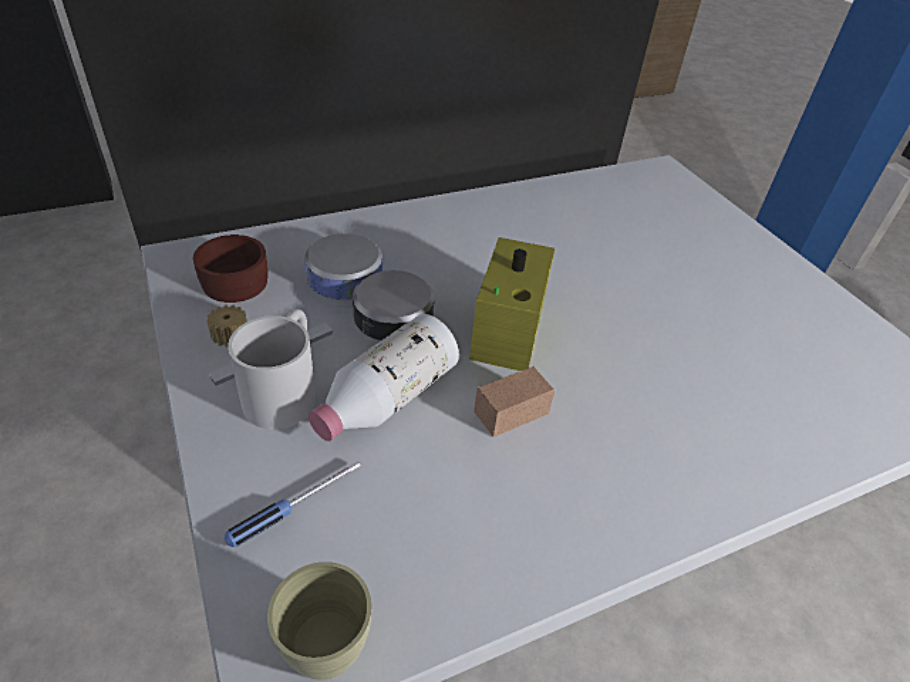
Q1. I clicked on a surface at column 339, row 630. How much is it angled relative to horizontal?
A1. 0°

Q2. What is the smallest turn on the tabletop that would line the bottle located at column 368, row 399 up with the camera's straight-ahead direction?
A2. 37°

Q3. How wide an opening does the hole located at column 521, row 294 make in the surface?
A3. 1.9 centimetres

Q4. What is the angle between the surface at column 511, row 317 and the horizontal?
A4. 90°

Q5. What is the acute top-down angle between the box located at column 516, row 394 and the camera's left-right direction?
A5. 30°

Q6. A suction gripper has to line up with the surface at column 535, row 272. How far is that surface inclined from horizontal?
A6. 0°

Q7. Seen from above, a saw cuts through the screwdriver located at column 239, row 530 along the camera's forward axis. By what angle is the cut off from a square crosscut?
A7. 40°

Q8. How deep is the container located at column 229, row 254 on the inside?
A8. 3.5 centimetres

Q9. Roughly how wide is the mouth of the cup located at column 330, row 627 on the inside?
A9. 6.0 centimetres

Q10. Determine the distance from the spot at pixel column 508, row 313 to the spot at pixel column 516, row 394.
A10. 7.8 centimetres

